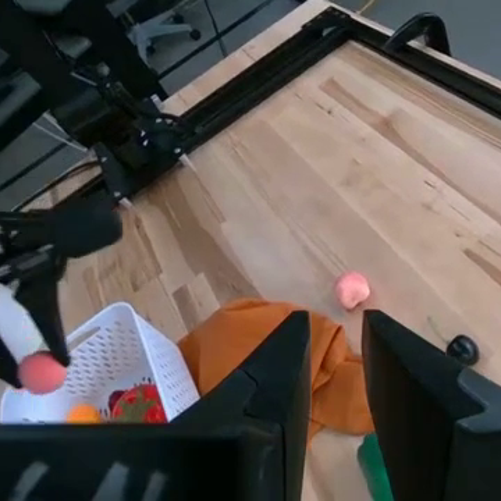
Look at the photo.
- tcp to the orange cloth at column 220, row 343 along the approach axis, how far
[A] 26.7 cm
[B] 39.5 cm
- [A]
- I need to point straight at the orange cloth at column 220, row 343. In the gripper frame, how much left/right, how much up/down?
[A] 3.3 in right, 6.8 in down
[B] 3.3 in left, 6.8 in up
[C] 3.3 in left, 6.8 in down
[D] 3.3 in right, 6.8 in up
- [C]
